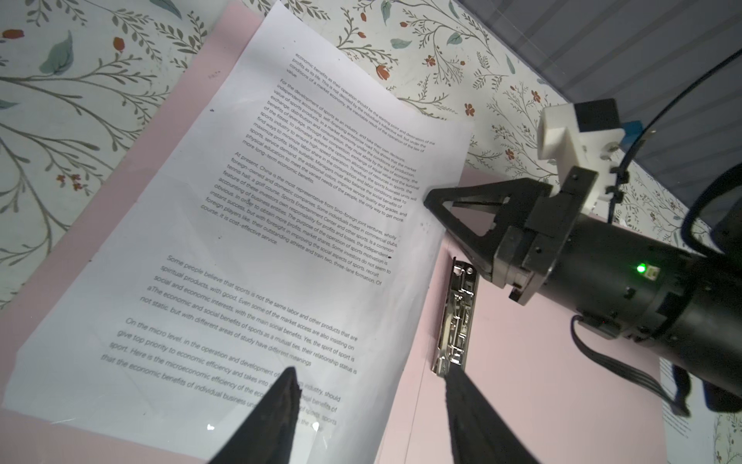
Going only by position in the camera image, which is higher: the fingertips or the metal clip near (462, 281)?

the metal clip near (462, 281)

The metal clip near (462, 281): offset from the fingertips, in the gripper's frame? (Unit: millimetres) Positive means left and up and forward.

[-87, -58, 134]

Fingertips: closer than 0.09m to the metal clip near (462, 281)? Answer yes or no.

no

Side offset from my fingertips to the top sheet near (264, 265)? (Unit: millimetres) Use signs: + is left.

76

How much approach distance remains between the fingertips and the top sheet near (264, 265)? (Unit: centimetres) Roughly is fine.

10

